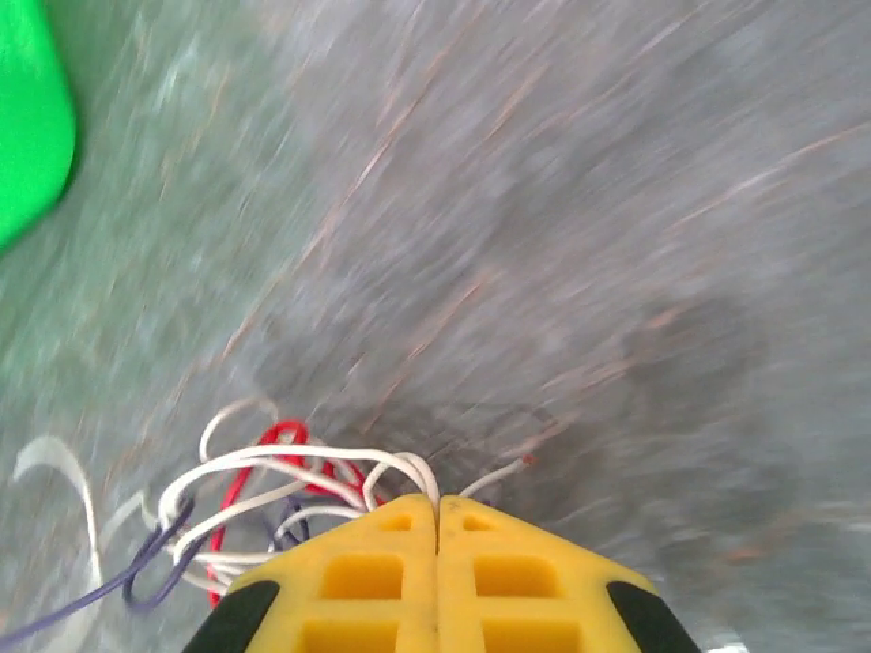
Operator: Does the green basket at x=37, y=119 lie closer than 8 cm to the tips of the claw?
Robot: no
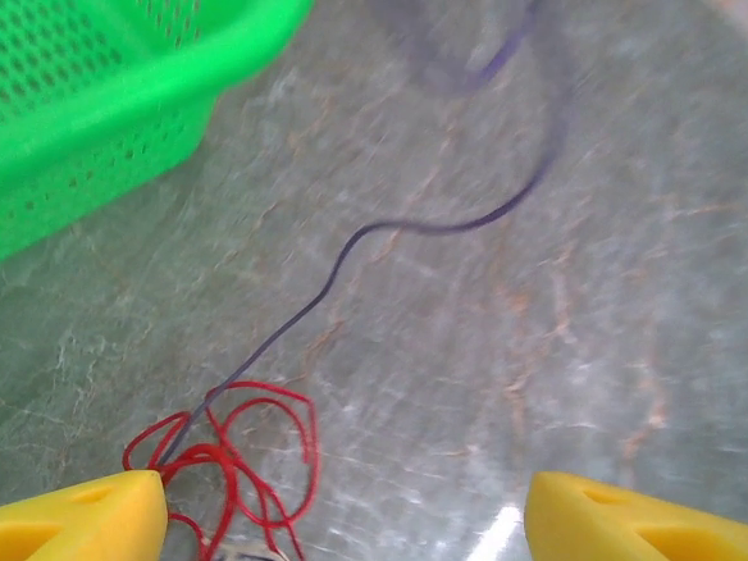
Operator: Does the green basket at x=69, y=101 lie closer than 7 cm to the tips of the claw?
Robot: no
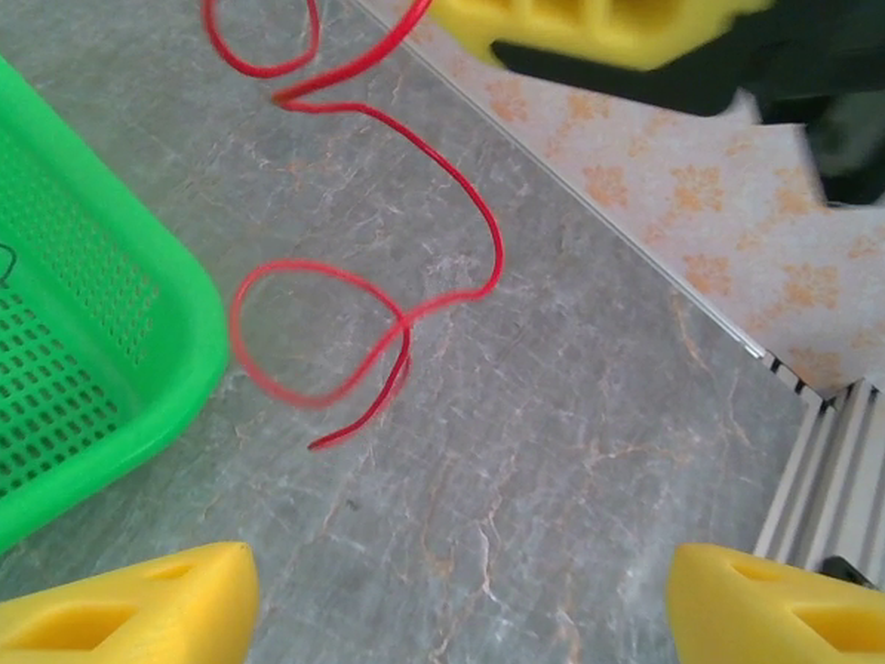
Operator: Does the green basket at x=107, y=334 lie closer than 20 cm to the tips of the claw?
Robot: no
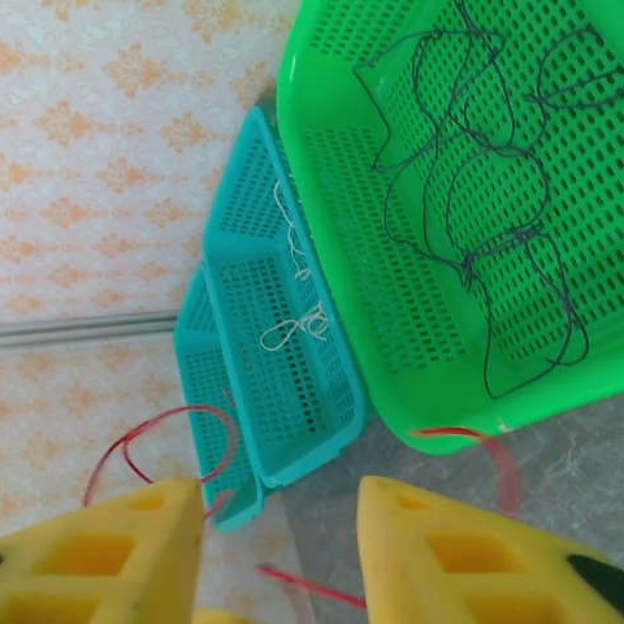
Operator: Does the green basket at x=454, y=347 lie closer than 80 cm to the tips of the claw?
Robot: yes
